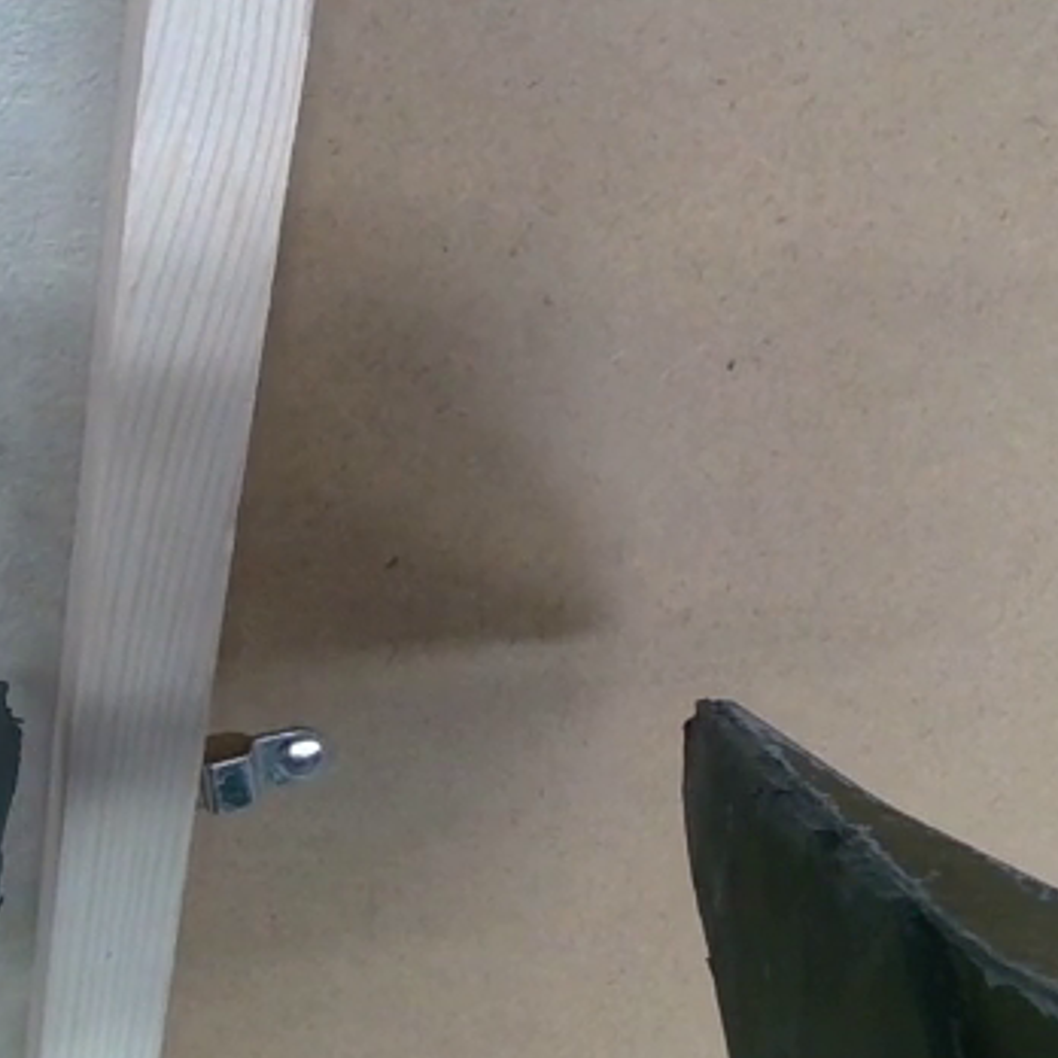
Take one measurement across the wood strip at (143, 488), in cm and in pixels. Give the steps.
Physical size ≈ 1.7 cm
Endpoints: (84, 480), (234, 502)
Size in the image = sqrt((234 - 84)^2 + (502 - 480)^2) = 152 px
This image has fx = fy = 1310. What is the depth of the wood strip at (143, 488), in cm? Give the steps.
Depth = focal length * physical size / size in the image = 1310 * 1.7 / 152 = 14.7 cm
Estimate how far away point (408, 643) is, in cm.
16.8
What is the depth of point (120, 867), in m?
0.163
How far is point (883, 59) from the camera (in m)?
0.153
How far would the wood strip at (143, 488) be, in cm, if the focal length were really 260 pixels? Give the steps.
Depth = focal length * physical size / size in the image = 260 * 1.7 / 152 = 2.9 cm
